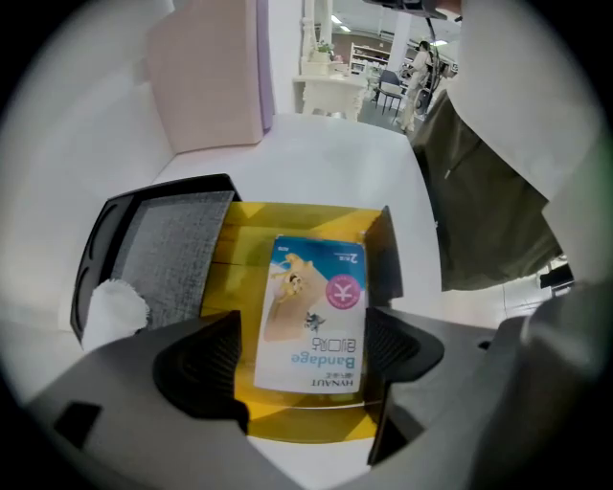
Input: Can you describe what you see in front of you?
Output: My two dark gripper fingers are around an open yellow box with a printed bandage packet in it, on a white surface. A grey fabric-textured piece with a black edge sits to the left, and a pale pink panel stands behind. Farther back is a room with a white table, a chair and shelves.
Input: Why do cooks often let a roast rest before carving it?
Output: Resting helps the meat hold on to its juices, so less runs out when it is cut.
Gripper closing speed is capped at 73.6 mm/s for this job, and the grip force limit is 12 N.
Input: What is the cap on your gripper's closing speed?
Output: 73.6 mm/s
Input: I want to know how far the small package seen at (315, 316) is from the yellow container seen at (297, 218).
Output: 0.095 metres
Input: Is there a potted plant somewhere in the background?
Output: Yes, there is.
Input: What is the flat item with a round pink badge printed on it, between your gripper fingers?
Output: A packet of bandages
